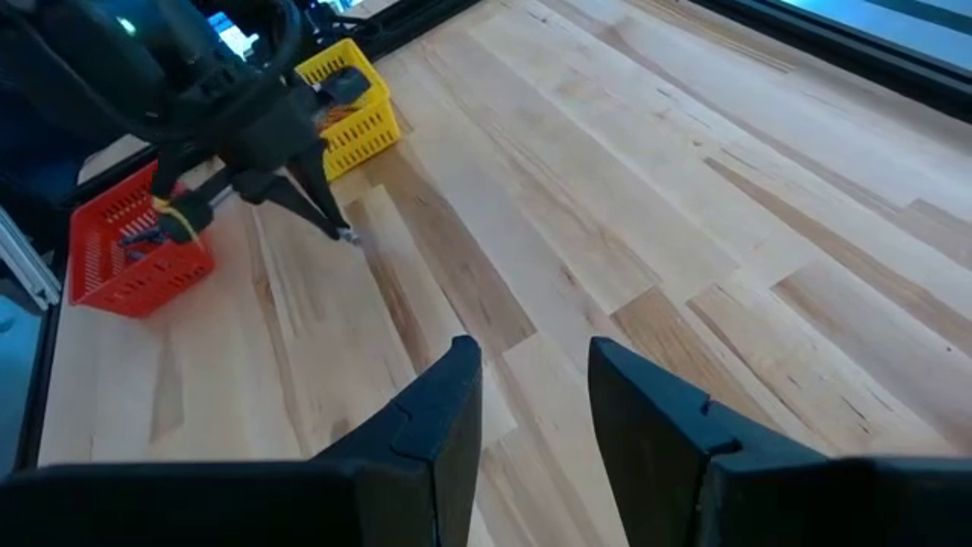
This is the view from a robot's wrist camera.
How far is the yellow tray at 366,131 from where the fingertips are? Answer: Looks like 42.5 centimeters.
